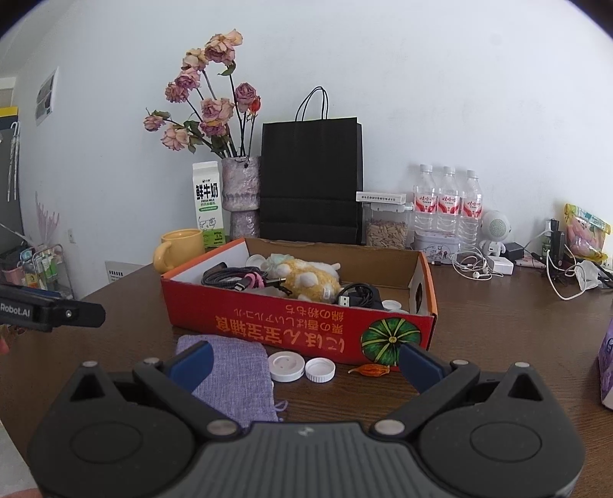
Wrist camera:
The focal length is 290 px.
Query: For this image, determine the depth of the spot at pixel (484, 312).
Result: Around 15.3 inches.
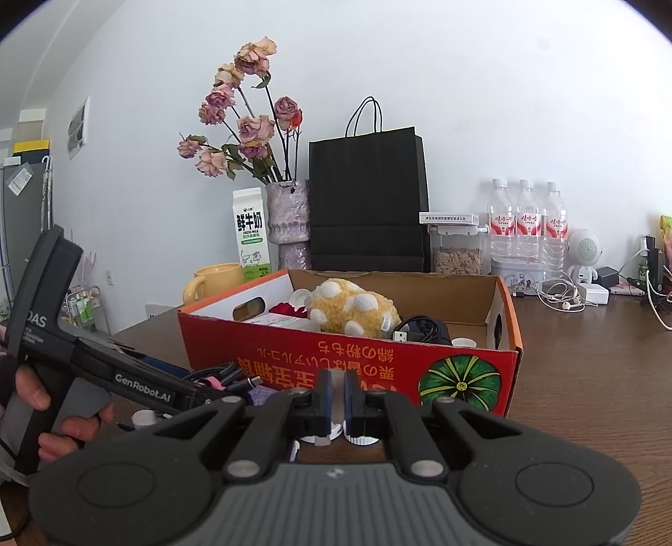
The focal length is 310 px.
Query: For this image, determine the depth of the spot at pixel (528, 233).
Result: Around 21.7 inches.
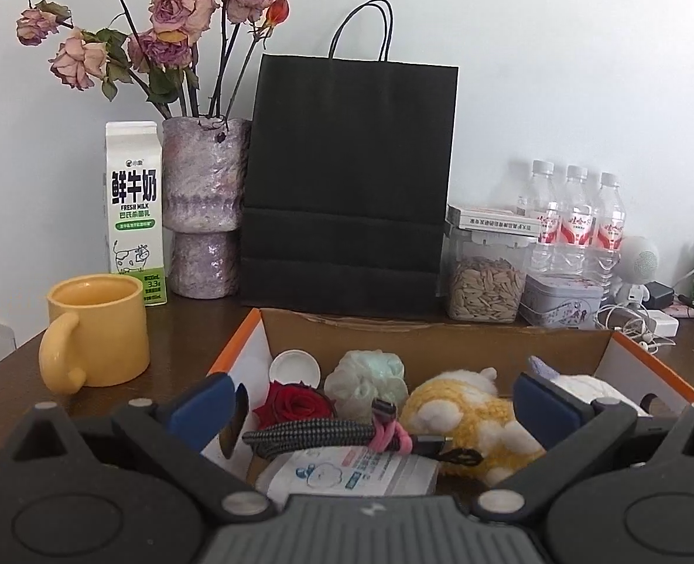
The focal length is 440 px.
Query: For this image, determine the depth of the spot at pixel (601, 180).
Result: Around 23.6 inches.
